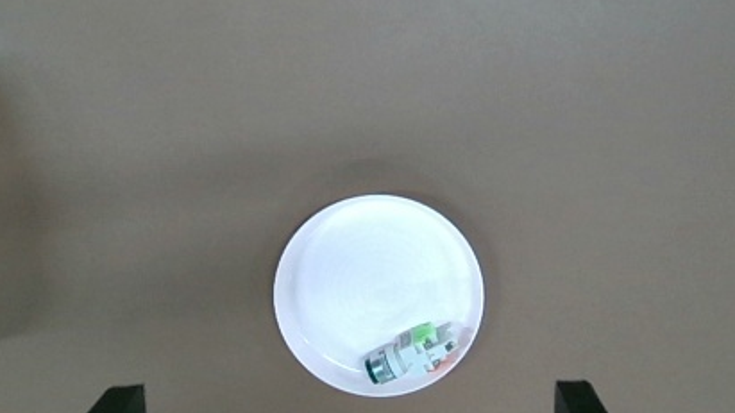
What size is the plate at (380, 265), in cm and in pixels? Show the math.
Actual size ≈ 18.3 cm
Opposite edges: (274, 295), (481, 295)
Size in the image = 481 − 274 = 207 px
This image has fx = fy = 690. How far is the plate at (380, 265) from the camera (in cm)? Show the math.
Depth = focal length × actual size ÷ size in the image = 690 × 18.3 ÷ 207 = 61.0 cm
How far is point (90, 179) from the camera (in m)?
0.613
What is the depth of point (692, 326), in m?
0.623
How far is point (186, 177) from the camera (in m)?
0.612
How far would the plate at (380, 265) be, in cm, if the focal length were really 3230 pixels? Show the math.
Depth = focal length × actual size ÷ size in the image = 3230 × 18.3 ÷ 207 = 285.6 cm
